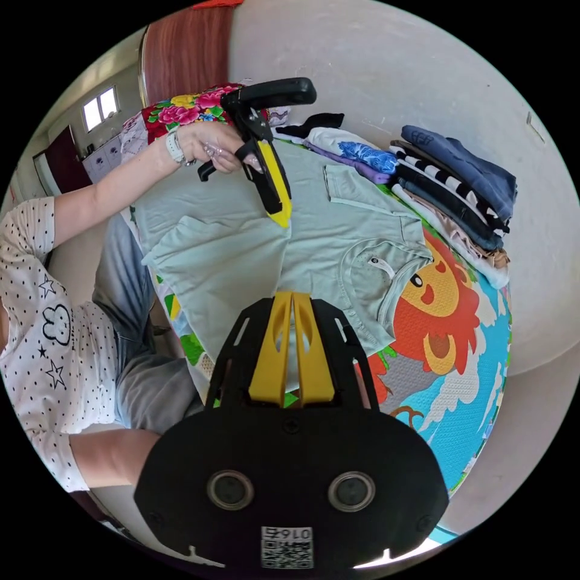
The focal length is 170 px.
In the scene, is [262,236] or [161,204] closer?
[262,236]

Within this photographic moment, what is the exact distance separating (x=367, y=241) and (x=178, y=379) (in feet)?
1.951

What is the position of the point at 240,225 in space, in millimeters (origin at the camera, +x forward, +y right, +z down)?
(364, -117, -158)

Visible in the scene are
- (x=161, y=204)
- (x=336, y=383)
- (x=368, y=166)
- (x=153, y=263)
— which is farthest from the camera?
(x=368, y=166)

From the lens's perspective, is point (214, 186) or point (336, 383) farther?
point (214, 186)

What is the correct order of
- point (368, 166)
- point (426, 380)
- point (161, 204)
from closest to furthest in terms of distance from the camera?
point (426, 380), point (161, 204), point (368, 166)

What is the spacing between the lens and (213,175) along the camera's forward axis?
0.492 meters

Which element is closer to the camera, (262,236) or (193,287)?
(193,287)

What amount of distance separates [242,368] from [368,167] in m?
0.768

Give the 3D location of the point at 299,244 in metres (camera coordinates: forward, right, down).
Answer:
(0.341, 0.016, -0.101)

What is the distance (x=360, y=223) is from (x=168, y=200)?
0.593 meters

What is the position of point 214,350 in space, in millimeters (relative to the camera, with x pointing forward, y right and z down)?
(233, -115, 84)

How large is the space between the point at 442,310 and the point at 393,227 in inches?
10.04

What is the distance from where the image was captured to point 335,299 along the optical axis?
284 mm

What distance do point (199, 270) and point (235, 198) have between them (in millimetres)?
251

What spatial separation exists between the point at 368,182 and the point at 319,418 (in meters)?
0.700

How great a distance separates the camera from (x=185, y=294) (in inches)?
10.63

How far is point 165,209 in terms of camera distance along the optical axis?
1.320 feet

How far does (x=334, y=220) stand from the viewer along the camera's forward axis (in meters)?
0.390

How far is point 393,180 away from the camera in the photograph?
54.6 cm

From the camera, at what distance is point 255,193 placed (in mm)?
435

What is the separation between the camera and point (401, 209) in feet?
1.465

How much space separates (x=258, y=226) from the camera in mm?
363
